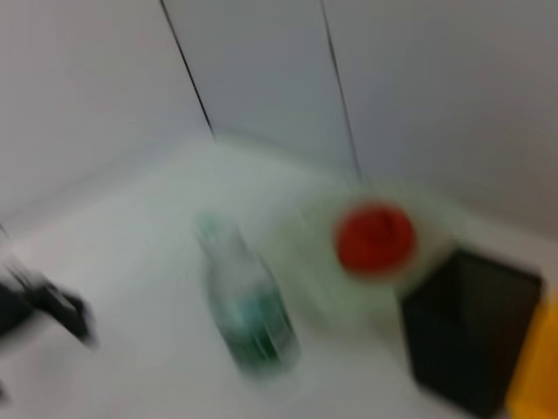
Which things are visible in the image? A greenish bottle, a rounded red object, a pale dish, an open black container, part of a yellow object and a dark object at the left edge are visible.
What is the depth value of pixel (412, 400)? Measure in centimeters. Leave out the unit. 42.1
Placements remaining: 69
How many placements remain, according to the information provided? 69 placements.
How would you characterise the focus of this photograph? Blurry and out of focus.
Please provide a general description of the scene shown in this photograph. The photograph shows a white surface in front of pale panels, with a clear, greenish bottle standing near the centre. To its right are a rounded red object on a pale dish, an open black container and part of a yellow object at the edge of the frame. A dark object, possibly part of a gripper, intrudes at the left edge.
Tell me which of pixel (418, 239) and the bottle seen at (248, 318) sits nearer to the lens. bottle seen at (248, 318)
